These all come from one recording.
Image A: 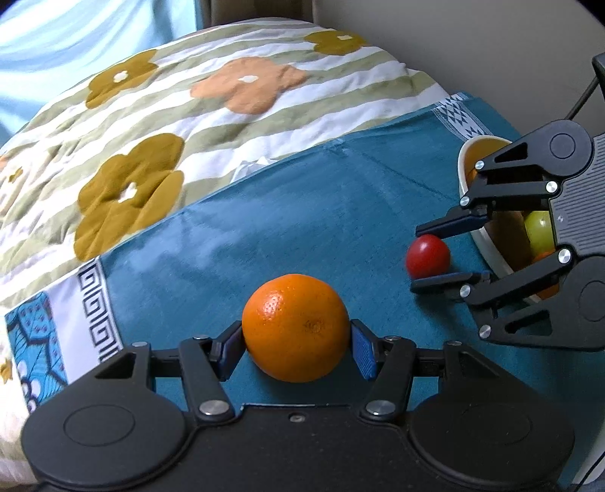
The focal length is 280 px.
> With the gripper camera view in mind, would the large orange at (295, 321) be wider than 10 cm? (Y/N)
N
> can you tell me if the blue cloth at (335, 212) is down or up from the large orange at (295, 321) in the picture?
Up
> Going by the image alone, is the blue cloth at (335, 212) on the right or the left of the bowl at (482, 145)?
Left
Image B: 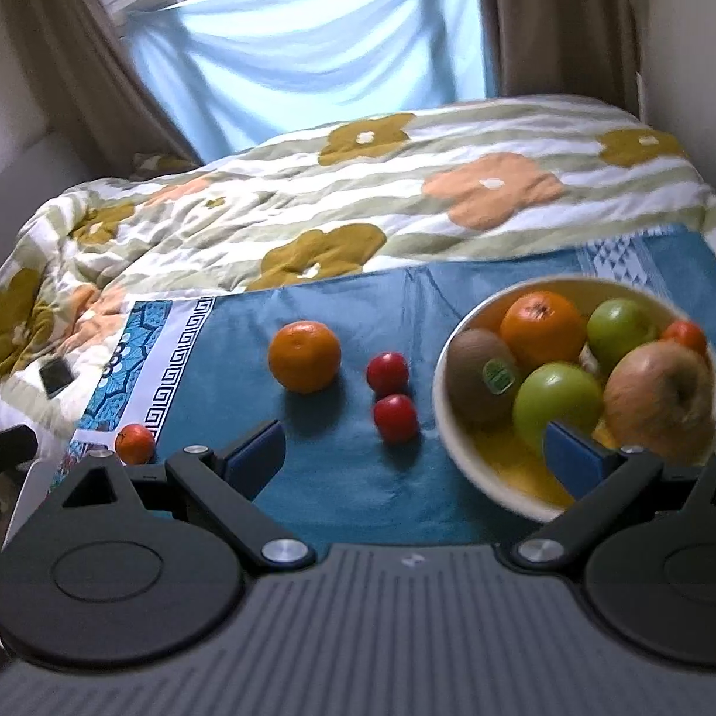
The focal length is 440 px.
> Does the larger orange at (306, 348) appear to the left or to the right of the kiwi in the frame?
Left
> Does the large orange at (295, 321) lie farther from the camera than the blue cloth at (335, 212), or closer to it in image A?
Closer
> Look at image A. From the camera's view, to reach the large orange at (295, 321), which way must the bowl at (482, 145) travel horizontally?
Left
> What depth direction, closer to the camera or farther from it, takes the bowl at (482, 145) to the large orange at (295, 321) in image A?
Closer
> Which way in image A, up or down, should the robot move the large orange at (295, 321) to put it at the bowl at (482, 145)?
Up
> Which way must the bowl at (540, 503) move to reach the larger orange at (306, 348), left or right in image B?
Left
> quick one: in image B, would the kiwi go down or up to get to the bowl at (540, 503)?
Down
